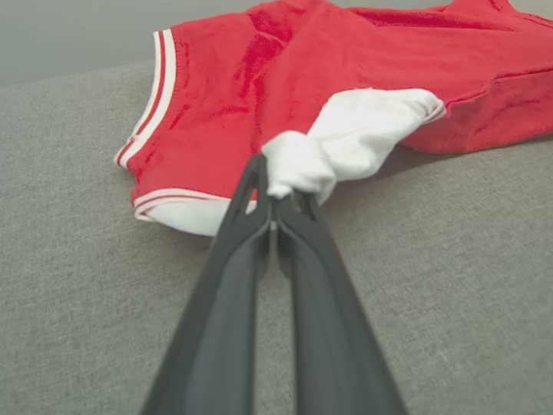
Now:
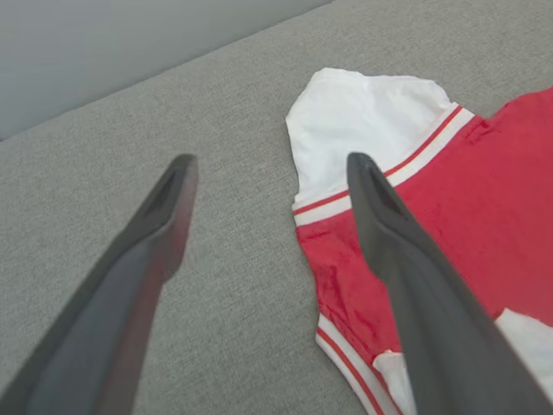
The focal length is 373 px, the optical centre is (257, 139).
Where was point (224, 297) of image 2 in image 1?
[129, 220]
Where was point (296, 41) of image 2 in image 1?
hidden
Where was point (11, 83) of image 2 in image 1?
[12, 73]
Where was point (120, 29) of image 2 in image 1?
[126, 41]
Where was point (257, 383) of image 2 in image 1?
[134, 310]
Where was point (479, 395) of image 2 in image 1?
on the gripper
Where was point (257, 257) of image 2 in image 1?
hidden
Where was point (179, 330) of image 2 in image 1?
[67, 244]
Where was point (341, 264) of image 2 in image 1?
hidden
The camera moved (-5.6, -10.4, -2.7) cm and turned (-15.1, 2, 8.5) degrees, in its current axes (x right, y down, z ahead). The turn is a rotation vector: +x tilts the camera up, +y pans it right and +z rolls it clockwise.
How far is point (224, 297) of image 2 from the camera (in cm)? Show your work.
Same point in image 1: (129, 220)
Lens distortion: small
Without the rotation = (129, 220) rotated by (15.1, -2, -8.5) degrees = (124, 140)
Shift in y = 140 − 297 = -157 px
Pixels from centre = 140 − 139 = 1 px
Depth = (focal length × move down − pixels from centre × move ahead) ÷ shift = (373 × (-10.4) − 1 × (-2.7)) ÷ (-157) = (-3879.2 − (-2.7)) ÷ (-157) = -3876.5 ÷ (-157) = 24.7 cm
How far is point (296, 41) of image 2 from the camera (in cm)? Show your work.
Same point in image 1: hidden, so can't triangulate
Estimated depth ≈ 38.6 cm
